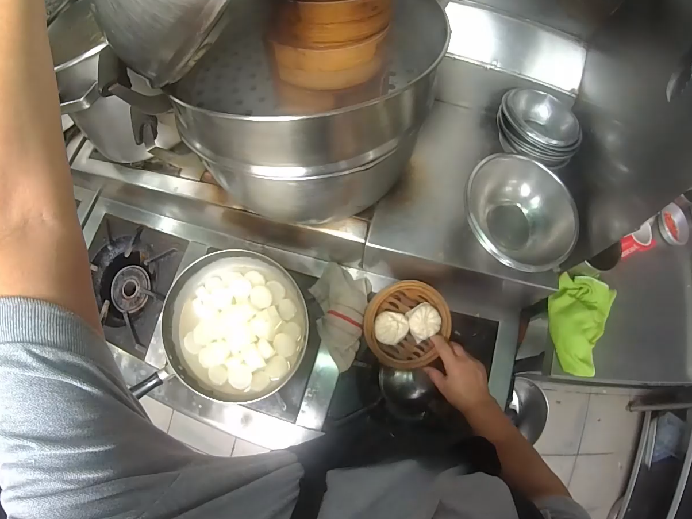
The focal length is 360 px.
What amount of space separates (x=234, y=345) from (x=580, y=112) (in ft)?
2.683

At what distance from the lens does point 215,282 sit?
0.683m

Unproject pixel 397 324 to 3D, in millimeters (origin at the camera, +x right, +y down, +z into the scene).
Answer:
(94, 119, 635)

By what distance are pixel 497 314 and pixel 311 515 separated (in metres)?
0.628

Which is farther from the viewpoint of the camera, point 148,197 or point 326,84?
point 148,197

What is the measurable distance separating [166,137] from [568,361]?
91.6 centimetres

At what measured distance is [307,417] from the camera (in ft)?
2.119

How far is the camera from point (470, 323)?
2.444ft

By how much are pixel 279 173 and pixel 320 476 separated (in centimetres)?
42.0

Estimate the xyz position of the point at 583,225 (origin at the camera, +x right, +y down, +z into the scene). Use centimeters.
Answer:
(41.6, -5.1, 51.7)

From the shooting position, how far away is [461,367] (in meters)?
0.564

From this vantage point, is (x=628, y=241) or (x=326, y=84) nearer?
(x=326, y=84)

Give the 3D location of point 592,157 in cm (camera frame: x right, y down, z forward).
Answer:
(46.1, -17.8, 52.2)

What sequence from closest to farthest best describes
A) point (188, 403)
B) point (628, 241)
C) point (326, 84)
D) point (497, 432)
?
point (326, 84)
point (497, 432)
point (628, 241)
point (188, 403)

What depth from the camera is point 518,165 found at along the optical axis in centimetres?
53.0

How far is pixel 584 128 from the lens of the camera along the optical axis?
1.745 ft

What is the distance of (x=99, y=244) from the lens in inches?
30.40

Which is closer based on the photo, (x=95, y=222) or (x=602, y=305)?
(x=602, y=305)

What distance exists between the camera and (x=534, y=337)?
37.71 inches

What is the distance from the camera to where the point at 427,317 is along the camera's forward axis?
63.4cm

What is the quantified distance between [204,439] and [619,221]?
58.85 inches

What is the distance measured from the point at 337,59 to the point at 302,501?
1.395 feet

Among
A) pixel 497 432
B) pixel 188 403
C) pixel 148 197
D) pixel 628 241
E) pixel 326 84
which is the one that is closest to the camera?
pixel 326 84
